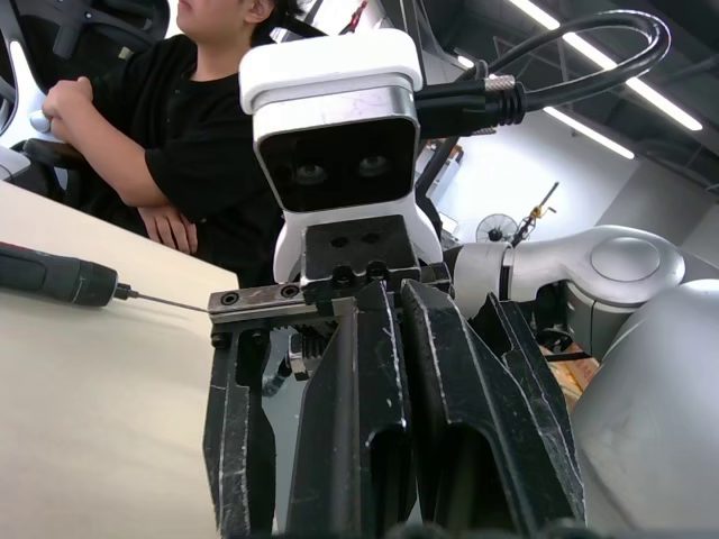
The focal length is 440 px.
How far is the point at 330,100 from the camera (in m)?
0.10

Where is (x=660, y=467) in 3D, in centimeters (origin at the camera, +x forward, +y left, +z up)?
(19.7, -13.5, -9.3)

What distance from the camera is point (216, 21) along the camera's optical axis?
86.5 centimetres

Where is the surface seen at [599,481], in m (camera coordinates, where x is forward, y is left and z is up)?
(0.214, -0.118, -0.108)

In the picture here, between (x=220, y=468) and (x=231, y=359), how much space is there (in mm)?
28

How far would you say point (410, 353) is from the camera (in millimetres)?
73

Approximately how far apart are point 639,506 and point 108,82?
1.11 meters

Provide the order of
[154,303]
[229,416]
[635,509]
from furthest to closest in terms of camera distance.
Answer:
[154,303], [635,509], [229,416]

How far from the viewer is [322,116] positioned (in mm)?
102

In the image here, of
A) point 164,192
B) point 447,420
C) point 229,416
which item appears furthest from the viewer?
point 164,192

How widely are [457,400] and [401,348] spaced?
0.01 m

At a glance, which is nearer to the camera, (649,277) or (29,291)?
(649,277)

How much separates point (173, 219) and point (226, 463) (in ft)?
2.80

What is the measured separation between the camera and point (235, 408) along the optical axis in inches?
3.81

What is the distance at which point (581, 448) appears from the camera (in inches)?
8.91

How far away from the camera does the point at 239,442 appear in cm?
9.1

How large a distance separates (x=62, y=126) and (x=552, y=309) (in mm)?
983

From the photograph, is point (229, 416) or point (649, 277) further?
point (649, 277)

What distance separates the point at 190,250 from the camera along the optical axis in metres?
0.89

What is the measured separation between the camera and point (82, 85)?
0.93 metres

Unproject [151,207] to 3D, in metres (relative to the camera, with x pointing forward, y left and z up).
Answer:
(0.853, 0.395, 0.102)

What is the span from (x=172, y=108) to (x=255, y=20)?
0.24m
